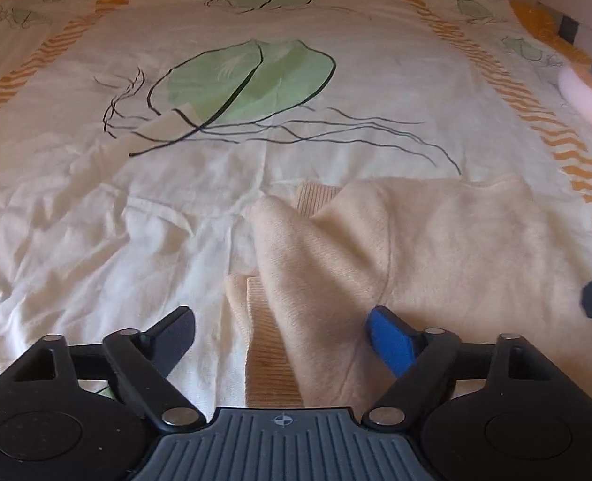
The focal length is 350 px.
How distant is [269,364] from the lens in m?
0.128

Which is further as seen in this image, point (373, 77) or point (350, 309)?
point (373, 77)

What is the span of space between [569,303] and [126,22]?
84.8cm

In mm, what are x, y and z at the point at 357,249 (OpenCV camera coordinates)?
(30, 5, 171)

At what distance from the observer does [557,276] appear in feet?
0.528

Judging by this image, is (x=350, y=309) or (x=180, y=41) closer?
(x=350, y=309)

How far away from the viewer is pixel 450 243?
17.8 centimetres

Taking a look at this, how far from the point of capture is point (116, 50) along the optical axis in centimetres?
48.2

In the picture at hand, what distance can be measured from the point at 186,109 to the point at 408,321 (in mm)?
299

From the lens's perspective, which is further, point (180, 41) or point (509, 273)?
point (180, 41)

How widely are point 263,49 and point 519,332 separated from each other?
496 mm

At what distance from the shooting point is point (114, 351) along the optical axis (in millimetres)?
82

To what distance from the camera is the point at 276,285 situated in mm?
146

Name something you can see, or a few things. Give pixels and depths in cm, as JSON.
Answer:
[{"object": "ribbed cuff", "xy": [270, 357], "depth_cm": 13.0}, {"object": "bed cover", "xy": [146, 211], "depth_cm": 24.6}, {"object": "cream knit garment", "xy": [451, 249], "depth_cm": 17.5}]

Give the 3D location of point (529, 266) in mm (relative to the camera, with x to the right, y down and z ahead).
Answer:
(133, 15, 167)

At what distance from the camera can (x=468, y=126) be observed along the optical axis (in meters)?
0.348

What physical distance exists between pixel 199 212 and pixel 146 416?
0.198 meters

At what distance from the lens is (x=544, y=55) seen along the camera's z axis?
640mm
